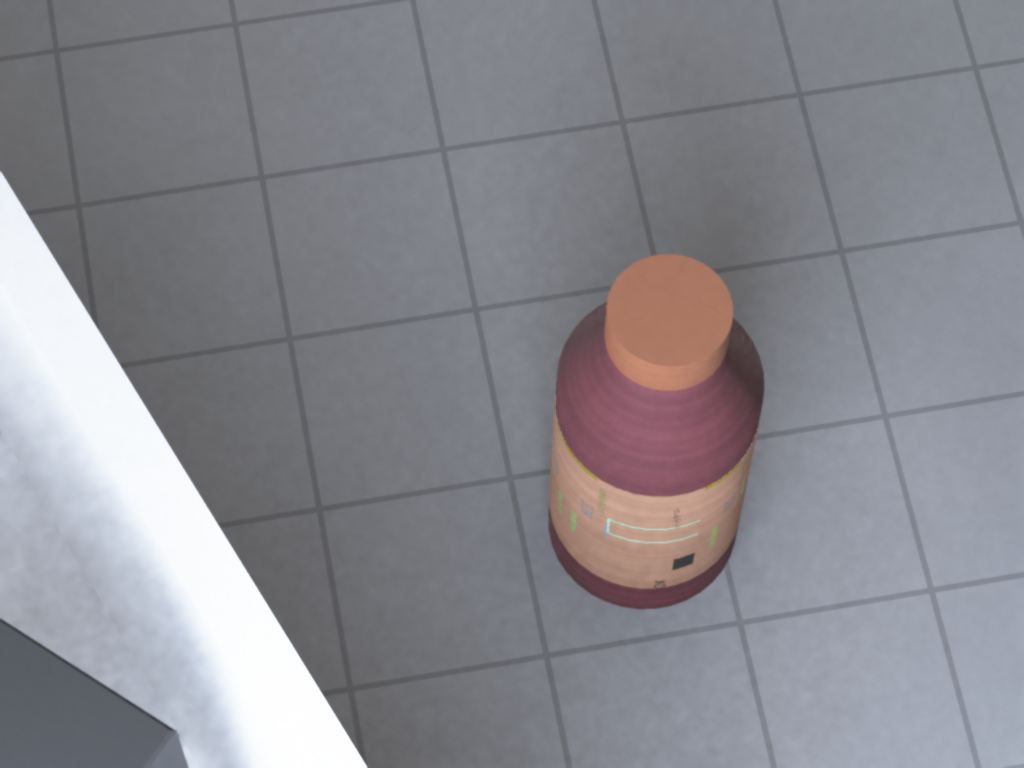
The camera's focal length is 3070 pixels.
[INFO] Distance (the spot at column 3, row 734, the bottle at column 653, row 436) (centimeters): 20
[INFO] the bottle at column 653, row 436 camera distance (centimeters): 74
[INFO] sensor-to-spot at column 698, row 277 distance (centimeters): 73
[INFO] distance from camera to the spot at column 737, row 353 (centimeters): 75
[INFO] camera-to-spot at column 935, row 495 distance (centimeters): 84
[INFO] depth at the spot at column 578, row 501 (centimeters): 78
